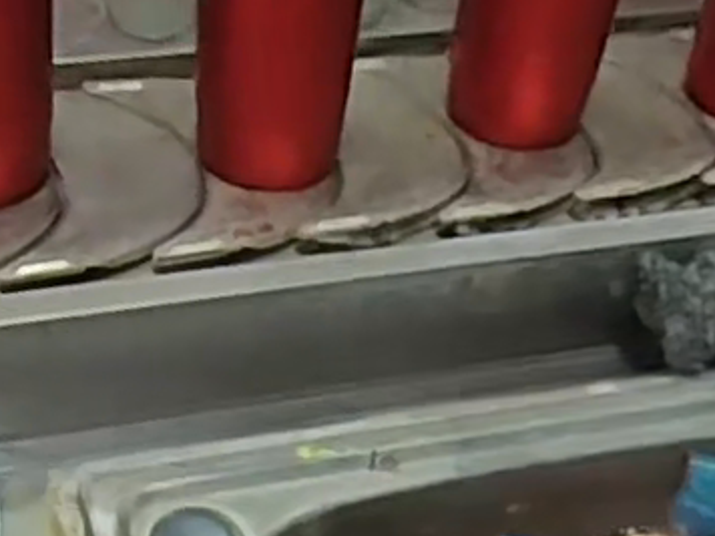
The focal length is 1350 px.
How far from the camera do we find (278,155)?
0.704 m

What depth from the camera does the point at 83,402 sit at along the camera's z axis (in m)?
0.642

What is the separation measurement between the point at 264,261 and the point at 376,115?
15.0cm

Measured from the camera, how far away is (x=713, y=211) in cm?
74.8

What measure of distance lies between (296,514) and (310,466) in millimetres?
29

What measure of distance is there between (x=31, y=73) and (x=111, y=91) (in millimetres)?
104

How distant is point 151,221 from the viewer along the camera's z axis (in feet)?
2.175

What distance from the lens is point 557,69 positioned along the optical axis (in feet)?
2.474

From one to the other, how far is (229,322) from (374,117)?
0.176 meters

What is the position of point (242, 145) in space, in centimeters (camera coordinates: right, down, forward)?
(-6.1, -6.3, 69.9)

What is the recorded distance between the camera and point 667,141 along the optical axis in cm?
78.7

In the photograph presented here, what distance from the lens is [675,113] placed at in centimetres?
81.7

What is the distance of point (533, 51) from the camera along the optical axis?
2.451 feet

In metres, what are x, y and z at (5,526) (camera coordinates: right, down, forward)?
(-0.144, 0.106, 0.535)

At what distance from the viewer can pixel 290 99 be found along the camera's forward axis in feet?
2.260

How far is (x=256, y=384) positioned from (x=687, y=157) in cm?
27.3

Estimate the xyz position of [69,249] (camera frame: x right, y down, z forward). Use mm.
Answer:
(-138, -9, 635)
